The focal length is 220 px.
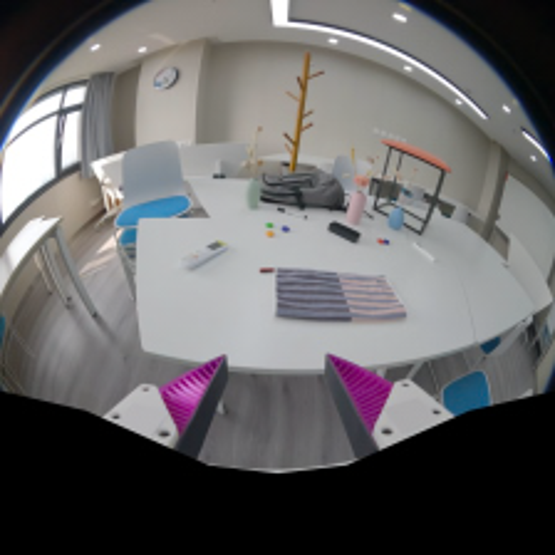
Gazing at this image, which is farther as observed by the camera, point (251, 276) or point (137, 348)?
point (137, 348)

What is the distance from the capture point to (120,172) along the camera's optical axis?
1.414 m

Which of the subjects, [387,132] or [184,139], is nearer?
[184,139]

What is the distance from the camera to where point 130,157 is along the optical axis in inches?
36.68

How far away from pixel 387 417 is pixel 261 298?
466mm

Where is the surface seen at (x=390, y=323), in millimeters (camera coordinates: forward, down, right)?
(501, 121, 291)

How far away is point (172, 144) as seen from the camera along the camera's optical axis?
1.036m

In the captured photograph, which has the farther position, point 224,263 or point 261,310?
point 224,263

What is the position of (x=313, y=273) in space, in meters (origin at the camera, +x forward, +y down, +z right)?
(0.611, -0.008, 0.101)

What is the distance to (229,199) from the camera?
103.6 cm

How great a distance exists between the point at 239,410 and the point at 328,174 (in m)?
1.329

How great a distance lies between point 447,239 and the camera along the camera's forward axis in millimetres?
1097

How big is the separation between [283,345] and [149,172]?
1.283m

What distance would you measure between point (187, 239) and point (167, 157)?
2.608 feet

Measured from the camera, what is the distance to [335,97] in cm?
207.0

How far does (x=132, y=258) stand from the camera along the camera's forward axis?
102.3 cm

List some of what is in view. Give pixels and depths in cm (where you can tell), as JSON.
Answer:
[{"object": "windows", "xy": [40, 154]}, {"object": "striped grey towel", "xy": [335, 296], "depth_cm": 54.3}, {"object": "wooden coat stand", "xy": [301, 105], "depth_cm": 113.7}, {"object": "round clock", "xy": [164, 75]}, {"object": "white table", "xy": [224, 310], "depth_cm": 48.1}, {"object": "dark basket-like container", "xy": [303, 189], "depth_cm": 98.2}]

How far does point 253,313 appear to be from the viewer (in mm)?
486
